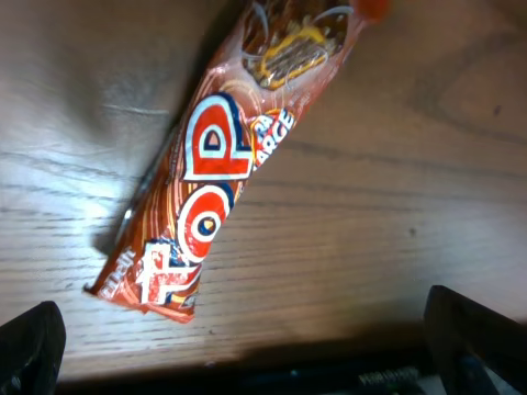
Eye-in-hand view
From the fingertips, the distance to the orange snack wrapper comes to 94 mm.
